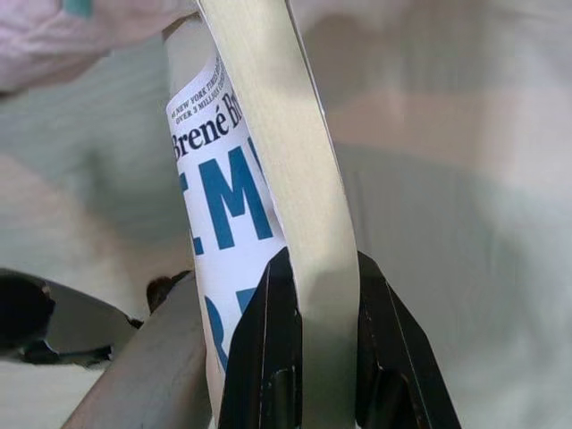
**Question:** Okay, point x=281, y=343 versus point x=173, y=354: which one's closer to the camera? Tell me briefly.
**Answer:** In the depth comparison of point x=281, y=343 and point x=173, y=354, the closer one is point x=281, y=343.

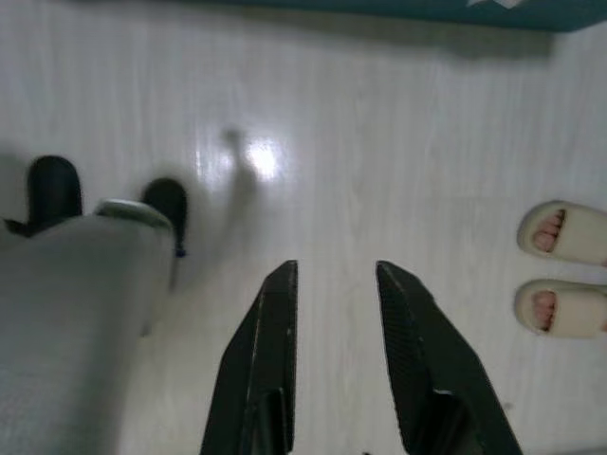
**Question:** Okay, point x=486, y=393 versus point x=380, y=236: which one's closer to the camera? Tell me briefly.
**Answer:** In the depth comparison of point x=486, y=393 and point x=380, y=236, the closer one is point x=486, y=393.

